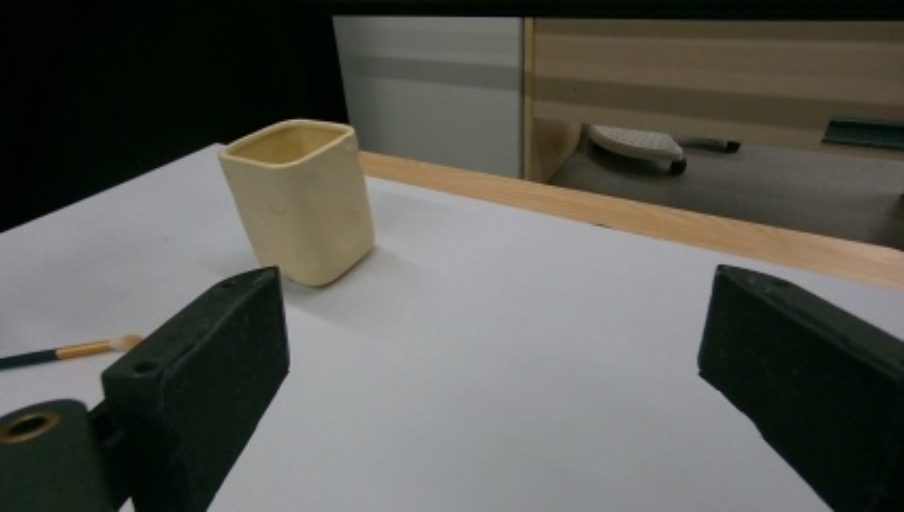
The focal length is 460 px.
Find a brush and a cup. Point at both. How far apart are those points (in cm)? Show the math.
Brush: pixel (35, 357), depth ≈ 32.0 cm
Cup: pixel (291, 165), depth ≈ 30.2 cm
Gap across the image ≈ 22.6 cm
Depth gap = 32.0 - 30.2 = 1.8 cm
Total distance = sqrt(gap across the image^2 + depth gap^2) = sqrt(22.6^2 + 1.8^2) = 22.7 cm
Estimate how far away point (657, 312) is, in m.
0.32
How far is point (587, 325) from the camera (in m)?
0.31
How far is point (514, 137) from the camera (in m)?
1.53
